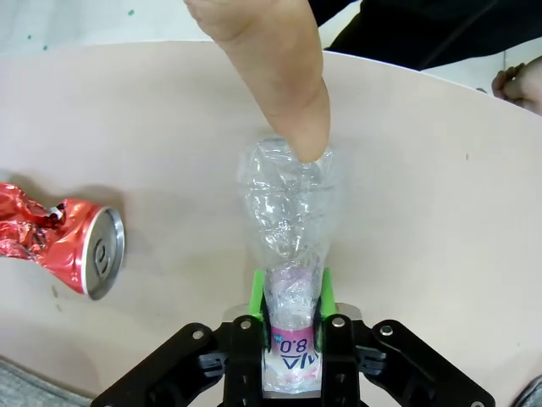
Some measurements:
(1) Of the surface at (413, 323) and the bottle at (288, 203), which sits deeper in the scene?
1) the surface at (413, 323)
2) the bottle at (288, 203)
Solution: 1
(2) Of the surface at (138, 340) and the surface at (17, 257), which sits deeper in the scene?
1) the surface at (17, 257)
2) the surface at (138, 340)
Solution: 2
(3) Of the surface at (95, 220) and the surface at (28, 270), which sits deeper in the scene?
1) the surface at (95, 220)
2) the surface at (28, 270)
Solution: 2
(4) Of the surface at (139, 209) and the surface at (317, 320), which sits deeper in the scene?
1) the surface at (139, 209)
2) the surface at (317, 320)
Solution: 1
(5) How far apart are the surface at (28, 270) and the bottle at (288, 203) in real space, point to point?
1) 20.2 centimeters
2) 40.4 centimeters
Solution: 1
(6) Please give distance of the surface at (413, 323) from the surface at (17, 257).
1) 25.4 centimeters
2) 13.2 centimeters
Solution: 1
